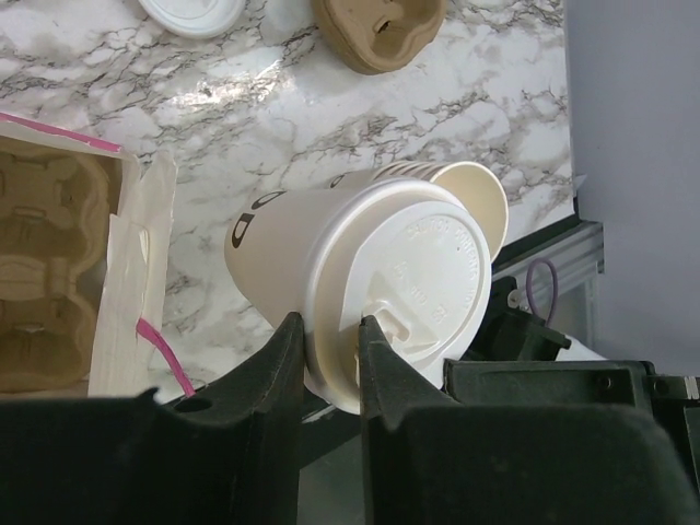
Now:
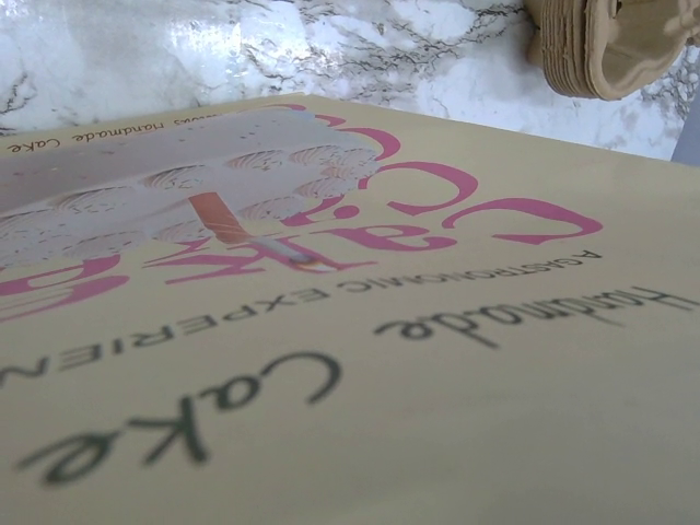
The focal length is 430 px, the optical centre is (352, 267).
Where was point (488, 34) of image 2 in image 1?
[301, 54]
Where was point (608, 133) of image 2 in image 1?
[472, 73]
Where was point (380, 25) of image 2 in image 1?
[205, 90]
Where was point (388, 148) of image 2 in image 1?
hidden
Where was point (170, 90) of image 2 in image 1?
hidden
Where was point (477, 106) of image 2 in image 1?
[318, 108]
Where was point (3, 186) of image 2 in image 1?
out of view
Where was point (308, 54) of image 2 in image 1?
[161, 131]
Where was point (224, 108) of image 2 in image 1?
hidden
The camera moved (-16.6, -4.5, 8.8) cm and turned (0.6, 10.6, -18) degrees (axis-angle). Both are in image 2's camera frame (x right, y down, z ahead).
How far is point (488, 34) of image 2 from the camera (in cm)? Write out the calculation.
Match in image 1: (301, 54)
Lens distortion: small
Without the rotation = (301, 54) rotated by (-0.6, -10.6, 18) degrees = (290, 36)
Parallax in x = 290 - 488 = -198 px
Pixels from centre = 290 - 352 = -62 px
Depth = (focal length * move right - pixels from centre * move ahead) / parallax = (430 * (-16.6) - (-62) * 8.8) / (-198) = (-7138 - (-545.6)) / (-198) = -6592.4 / (-198) = 33.3 cm
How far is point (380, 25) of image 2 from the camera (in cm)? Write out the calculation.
Match in image 1: (205, 90)
Lens distortion: small
Without the rotation = (205, 90) rotated by (-0.6, -10.6, 18) degrees = (180, 31)
Parallax in x = 180 - 380 = -200 px
Pixels from centre = 180 - 352 = -172 px
Depth = (focal length * move right - pixels from centre * move ahead) / parallax = (430 * (-16.6) - (-172) * 8.8) / (-200) = (-7138 - (-1513.6)) / (-200) = -5624.4 / (-200) = 28.1 cm
